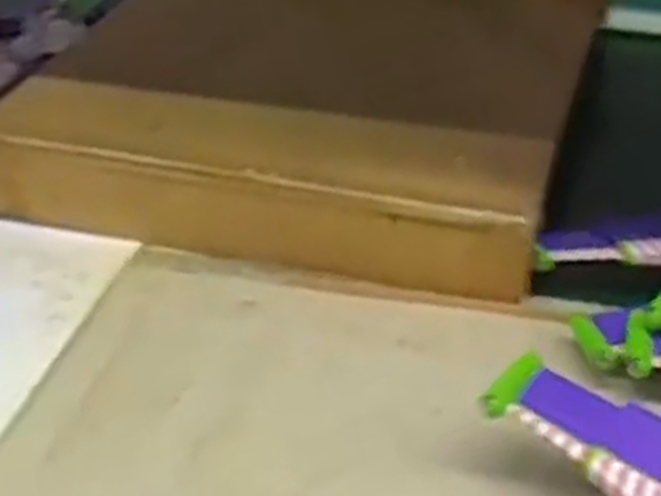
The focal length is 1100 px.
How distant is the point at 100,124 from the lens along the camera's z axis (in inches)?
26.94

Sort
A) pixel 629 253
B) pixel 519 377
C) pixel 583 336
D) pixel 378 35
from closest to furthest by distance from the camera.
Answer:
pixel 519 377, pixel 583 336, pixel 629 253, pixel 378 35

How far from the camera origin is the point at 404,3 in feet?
2.819

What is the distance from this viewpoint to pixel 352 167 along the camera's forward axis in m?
0.649

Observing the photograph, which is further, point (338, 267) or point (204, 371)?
point (338, 267)

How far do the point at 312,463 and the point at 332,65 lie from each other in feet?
1.210

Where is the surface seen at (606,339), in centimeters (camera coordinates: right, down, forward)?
(14.8, 4.9, 58.0)

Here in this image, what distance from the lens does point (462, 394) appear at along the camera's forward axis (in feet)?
1.889

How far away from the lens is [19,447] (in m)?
0.561

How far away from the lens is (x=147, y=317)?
0.634 meters

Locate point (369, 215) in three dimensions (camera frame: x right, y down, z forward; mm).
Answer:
(23, -19, 646)

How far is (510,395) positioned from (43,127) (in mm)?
349

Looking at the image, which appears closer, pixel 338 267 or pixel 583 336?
pixel 583 336

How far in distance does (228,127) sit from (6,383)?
195 mm

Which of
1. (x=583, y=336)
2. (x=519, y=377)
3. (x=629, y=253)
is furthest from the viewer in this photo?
(x=629, y=253)

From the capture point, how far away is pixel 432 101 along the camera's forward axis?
789 mm

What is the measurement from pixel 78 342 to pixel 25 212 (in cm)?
13.6

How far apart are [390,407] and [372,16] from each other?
0.383 m

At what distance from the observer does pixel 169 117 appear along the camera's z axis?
67.5 cm

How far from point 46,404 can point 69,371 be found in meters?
0.027

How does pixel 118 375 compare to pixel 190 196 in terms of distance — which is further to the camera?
pixel 190 196

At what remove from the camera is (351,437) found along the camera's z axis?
0.558 m

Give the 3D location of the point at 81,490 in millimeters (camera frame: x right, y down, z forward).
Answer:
(-120, 117, 537)
